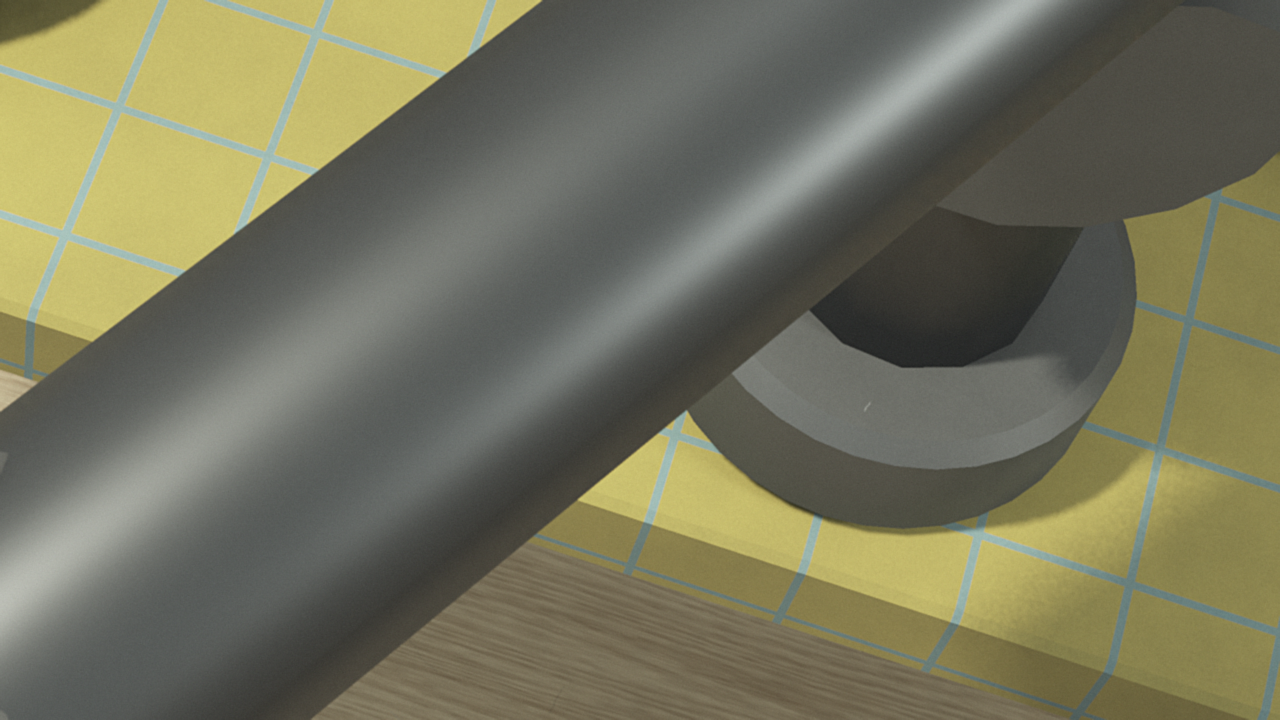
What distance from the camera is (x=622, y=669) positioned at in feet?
4.45

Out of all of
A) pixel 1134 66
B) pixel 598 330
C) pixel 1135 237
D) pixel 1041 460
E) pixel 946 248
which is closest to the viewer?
pixel 598 330

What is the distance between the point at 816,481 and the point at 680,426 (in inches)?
1.33

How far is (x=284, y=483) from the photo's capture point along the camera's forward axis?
16.46 inches

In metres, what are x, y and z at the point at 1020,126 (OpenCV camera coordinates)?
(0.051, -0.031, 0.471)

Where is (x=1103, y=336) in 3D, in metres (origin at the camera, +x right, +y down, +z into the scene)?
(0.091, -0.005, 0.690)

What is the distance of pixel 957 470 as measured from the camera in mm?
677

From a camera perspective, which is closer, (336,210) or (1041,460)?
(336,210)

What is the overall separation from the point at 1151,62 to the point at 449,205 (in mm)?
171

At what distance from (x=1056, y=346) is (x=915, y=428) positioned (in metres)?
0.04

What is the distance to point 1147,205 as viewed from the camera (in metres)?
0.61

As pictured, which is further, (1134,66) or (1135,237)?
(1135,237)

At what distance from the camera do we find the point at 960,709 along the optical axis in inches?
54.09

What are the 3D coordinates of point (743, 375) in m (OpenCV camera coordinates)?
(0.020, 0.003, 0.676)

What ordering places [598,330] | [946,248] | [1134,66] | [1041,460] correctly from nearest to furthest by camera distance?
1. [598,330]
2. [1134,66]
3. [946,248]
4. [1041,460]

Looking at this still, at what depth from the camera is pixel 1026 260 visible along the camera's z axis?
64.7 centimetres

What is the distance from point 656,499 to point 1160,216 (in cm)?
13.2

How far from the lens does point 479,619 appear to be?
53.41 inches

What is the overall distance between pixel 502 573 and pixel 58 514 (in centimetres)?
95.7

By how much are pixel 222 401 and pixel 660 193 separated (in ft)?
0.20

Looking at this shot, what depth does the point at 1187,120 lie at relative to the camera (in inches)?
22.87

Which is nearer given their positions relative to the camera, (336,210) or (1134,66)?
(336,210)

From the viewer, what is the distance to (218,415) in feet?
1.38
